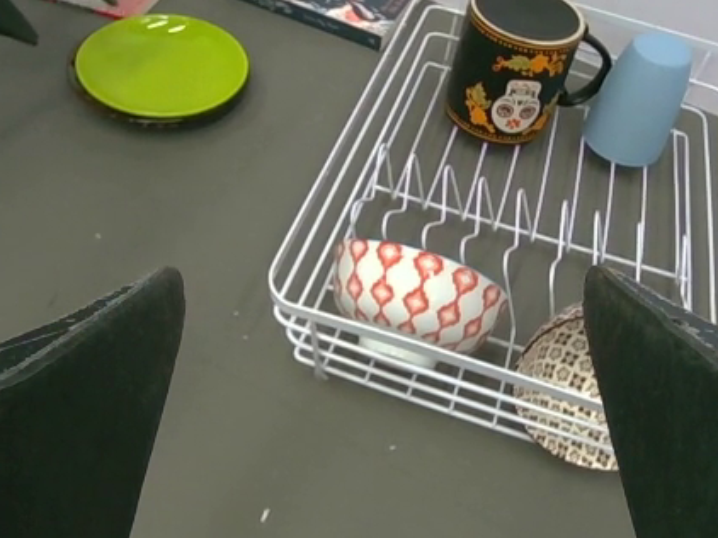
With pixel x increasing to the right, is the image centre's x minus the beige patterned bowl at column 557, row 358's x-coordinate negative or positive?
negative
As the camera sees it, are both 'the gripper isn't right of the black mug' and 'the black mug isn't left of the gripper' true?
yes
If this photo were flipped top-to-bottom, on which side would the black mug appear, right or left?
right
